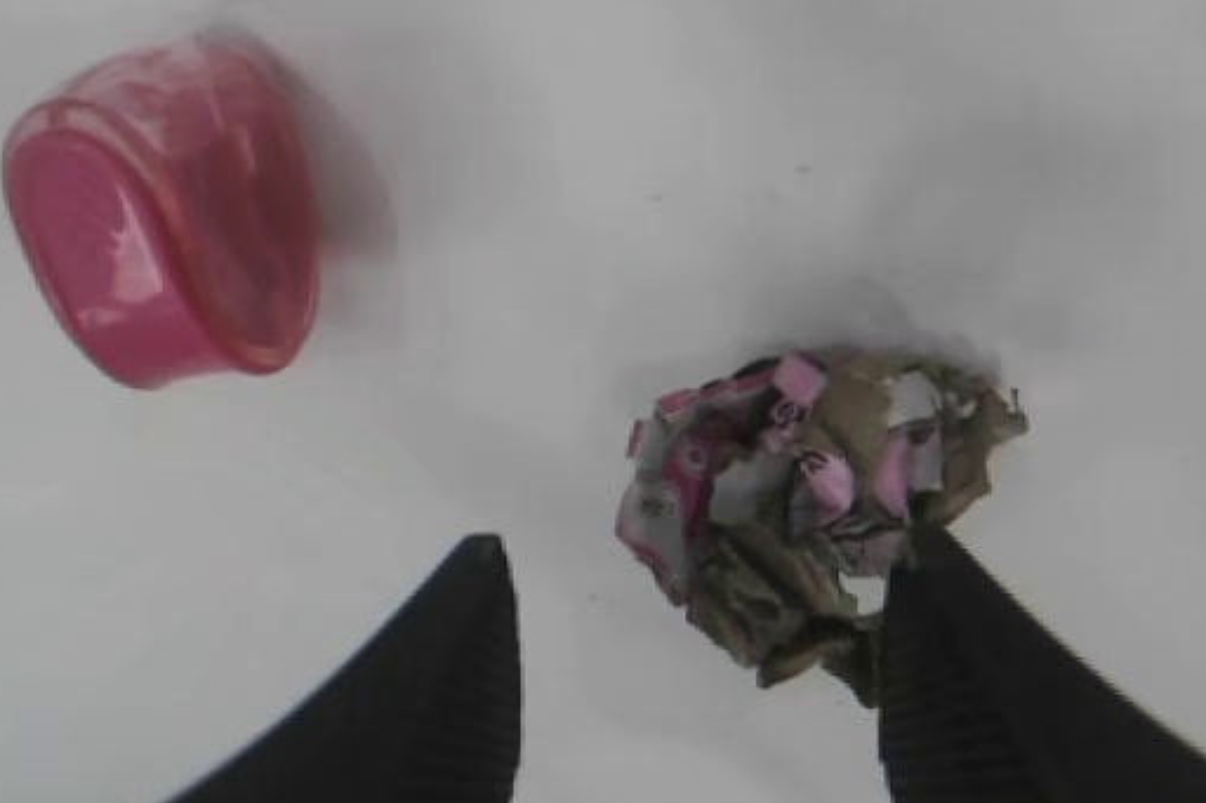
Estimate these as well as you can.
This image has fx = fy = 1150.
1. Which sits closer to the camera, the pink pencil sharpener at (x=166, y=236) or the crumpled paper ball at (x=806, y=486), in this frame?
The pink pencil sharpener.
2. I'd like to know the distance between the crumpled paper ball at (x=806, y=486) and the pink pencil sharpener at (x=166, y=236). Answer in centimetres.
8.2 centimetres.
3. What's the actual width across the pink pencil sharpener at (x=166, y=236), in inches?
1.5 inches.
